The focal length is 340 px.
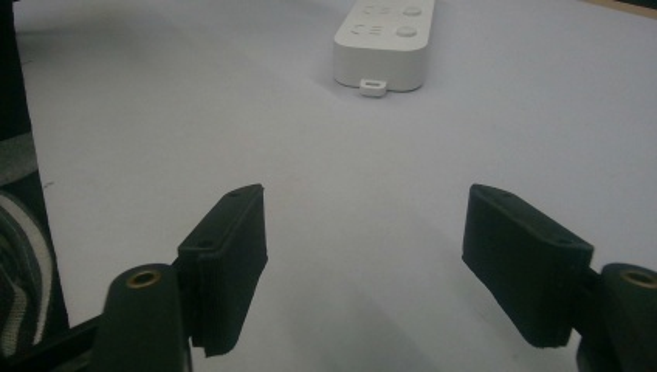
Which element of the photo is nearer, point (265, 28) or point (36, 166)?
point (36, 166)

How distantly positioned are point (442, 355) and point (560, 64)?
0.260 m

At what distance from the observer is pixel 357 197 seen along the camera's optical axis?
17.6 cm

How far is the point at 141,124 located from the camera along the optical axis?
225 millimetres

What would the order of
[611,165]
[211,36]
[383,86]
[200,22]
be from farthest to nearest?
[200,22], [211,36], [383,86], [611,165]

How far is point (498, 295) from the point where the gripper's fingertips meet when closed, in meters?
0.049

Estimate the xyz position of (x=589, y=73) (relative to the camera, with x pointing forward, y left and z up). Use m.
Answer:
(0.256, -0.200, 0.086)

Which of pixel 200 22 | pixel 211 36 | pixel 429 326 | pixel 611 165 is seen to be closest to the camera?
pixel 429 326

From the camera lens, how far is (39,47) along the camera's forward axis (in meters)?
0.317

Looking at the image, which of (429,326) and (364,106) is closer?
(429,326)

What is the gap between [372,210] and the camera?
0.170 metres

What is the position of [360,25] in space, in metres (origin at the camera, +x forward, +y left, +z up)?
(0.255, -0.025, 0.121)

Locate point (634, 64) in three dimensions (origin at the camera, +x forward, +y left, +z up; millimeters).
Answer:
(263, -241, 95)

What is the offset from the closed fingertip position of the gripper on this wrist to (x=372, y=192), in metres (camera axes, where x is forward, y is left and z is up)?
(0.065, -0.015, 0.003)

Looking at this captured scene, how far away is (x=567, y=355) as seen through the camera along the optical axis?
0.316 feet

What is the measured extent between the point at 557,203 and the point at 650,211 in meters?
0.042

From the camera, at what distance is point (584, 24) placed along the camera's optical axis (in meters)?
0.320

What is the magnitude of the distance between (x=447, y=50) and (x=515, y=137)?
0.123m

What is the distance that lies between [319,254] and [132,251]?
3.42 inches

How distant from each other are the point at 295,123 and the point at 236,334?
16.7 cm

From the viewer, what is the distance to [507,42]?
0.298m

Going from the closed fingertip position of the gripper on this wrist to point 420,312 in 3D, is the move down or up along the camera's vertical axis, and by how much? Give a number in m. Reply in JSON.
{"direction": "down", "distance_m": 0.043}

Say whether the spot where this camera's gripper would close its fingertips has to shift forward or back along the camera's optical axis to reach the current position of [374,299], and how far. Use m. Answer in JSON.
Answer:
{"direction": "forward", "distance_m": 0.024}

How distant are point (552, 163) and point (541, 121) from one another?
0.042 metres

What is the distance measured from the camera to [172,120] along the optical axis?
0.748ft

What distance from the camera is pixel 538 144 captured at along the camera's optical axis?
0.660ft

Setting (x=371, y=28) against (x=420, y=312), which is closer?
(x=420, y=312)
